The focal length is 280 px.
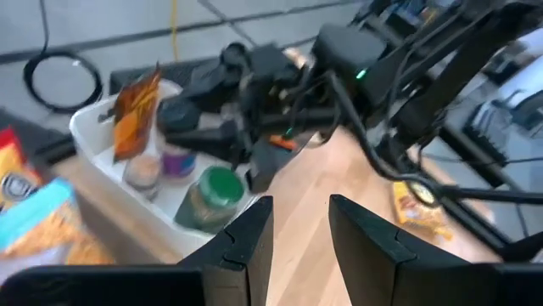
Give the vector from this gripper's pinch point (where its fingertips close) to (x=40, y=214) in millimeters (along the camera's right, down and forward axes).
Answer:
(-159, 18, 64)

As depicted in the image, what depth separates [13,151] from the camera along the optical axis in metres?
0.209

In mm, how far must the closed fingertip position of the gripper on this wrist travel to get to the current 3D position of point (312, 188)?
383

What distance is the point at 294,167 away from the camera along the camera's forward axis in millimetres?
498

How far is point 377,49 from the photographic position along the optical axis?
0.282 meters

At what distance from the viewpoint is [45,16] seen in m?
1.620

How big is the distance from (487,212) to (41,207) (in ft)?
2.942

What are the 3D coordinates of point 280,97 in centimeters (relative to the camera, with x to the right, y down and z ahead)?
(0.7, -5.9, 27.6)

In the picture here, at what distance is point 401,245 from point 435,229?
0.562m

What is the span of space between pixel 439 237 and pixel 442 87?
30.6cm

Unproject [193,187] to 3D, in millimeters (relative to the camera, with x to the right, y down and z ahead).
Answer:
(-79, 31, 269)

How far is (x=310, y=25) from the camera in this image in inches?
145.53

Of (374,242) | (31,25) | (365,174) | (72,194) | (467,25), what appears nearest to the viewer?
(374,242)

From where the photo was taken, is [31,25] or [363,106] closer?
[363,106]

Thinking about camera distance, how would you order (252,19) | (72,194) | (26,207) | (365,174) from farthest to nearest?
(252,19) → (365,174) → (72,194) → (26,207)

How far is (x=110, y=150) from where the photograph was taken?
0.340 m

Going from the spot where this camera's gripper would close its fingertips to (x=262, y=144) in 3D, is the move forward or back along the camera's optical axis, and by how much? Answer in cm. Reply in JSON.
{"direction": "forward", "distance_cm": 15.7}

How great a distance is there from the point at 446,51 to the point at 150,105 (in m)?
0.366

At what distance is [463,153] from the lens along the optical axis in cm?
84.3

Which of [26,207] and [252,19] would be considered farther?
[252,19]

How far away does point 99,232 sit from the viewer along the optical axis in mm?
223

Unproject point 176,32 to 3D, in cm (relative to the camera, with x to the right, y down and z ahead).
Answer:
(-77.2, -97.1, 215.8)

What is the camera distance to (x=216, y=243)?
0.067 metres

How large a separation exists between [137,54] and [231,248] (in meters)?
2.058

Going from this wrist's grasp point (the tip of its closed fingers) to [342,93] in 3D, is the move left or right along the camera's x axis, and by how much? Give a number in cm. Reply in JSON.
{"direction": "right", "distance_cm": 6.1}

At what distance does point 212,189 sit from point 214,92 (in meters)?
0.119

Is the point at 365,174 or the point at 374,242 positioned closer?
the point at 374,242
